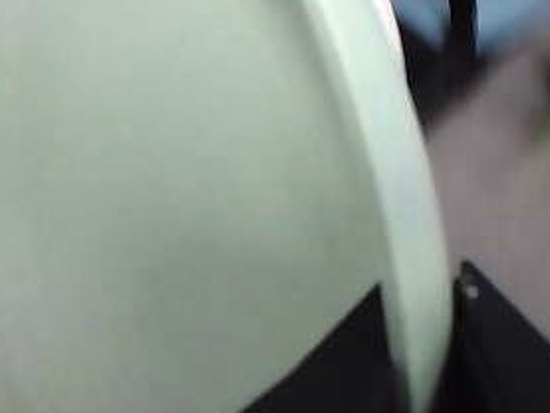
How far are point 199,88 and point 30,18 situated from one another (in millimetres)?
59

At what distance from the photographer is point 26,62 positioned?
0.671 ft

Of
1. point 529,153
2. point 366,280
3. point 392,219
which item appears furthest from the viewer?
point 529,153

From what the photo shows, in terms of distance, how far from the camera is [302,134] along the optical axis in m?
0.139

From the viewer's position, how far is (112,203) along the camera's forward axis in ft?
0.623

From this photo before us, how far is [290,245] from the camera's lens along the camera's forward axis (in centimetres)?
14.7

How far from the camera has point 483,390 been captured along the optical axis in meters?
0.093

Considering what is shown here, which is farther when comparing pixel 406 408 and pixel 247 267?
pixel 247 267

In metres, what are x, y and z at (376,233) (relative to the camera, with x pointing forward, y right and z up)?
(0.095, 0.011, -0.003)

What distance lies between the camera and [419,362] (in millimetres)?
103

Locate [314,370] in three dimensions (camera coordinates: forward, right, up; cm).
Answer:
(10.0, 0.4, -1.8)

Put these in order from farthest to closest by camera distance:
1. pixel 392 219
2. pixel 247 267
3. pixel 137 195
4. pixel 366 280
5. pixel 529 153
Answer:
pixel 529 153 > pixel 137 195 > pixel 247 267 > pixel 366 280 > pixel 392 219

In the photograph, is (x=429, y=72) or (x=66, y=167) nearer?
(x=66, y=167)

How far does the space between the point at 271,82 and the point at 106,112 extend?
5.2cm

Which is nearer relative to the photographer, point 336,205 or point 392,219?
point 392,219

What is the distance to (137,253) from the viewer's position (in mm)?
186

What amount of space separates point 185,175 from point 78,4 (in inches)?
1.74

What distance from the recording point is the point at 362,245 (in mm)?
132

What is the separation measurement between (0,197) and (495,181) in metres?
0.304

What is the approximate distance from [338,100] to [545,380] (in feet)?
0.119

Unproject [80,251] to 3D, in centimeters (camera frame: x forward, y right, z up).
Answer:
(20.4, -4.0, -0.9)

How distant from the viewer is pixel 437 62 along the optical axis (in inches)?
18.83

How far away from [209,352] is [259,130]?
47 millimetres
